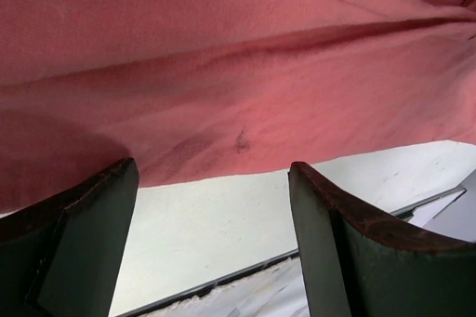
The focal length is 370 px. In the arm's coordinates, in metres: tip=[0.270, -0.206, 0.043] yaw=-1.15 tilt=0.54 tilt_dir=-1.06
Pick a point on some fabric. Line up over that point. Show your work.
Fabric: pixel (201, 39)
Where the gripper would land: (193, 142)
Error right in the image ≈ 0.000 m
Error up in the image ≈ 0.061 m
Image right, in the arm's axes = (cos(yaw), sin(yaw)) = (cos(-1.15), sin(-1.15)) = (0.408, -0.913)
Image up, in the arm's axes = (-sin(yaw), cos(yaw)) = (0.913, 0.408)
Move = error right × image right + error up × image up = 0.000 × (0.408, -0.913) + 0.061 × (0.913, 0.408) = (0.056, 0.025) m
Target = tip + move = (0.270, -0.206) + (0.056, 0.025) = (0.326, -0.181) m
Length of the move = √(0.056² + 0.025²) = 0.061 m
Lined up to begin with (within 0.02 m)? 0.061 ≥ 0.02, so no
